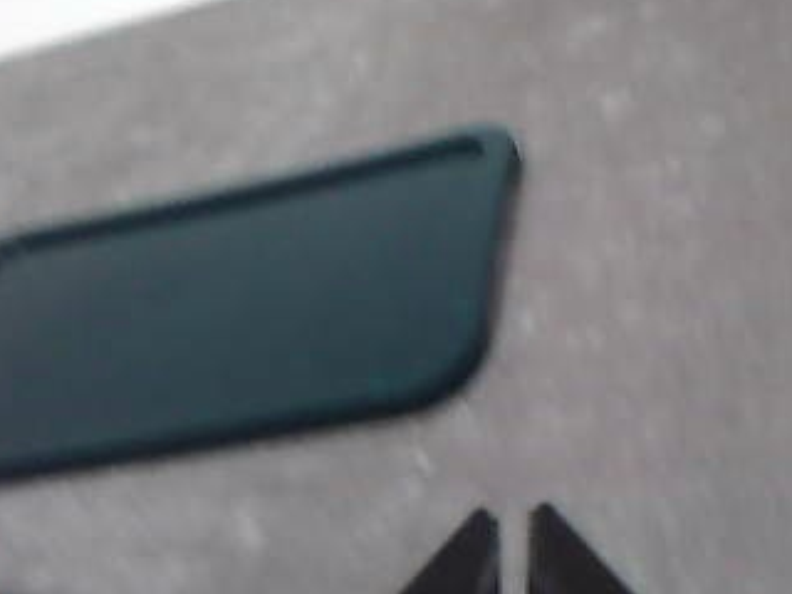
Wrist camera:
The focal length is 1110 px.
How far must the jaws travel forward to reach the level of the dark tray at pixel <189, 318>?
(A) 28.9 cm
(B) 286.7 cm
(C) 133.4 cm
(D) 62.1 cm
A
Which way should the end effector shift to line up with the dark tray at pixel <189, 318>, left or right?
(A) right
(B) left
B
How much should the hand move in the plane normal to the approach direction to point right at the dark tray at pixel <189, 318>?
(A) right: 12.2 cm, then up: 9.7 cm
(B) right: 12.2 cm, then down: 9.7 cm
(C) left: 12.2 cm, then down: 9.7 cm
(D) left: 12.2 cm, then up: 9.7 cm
C
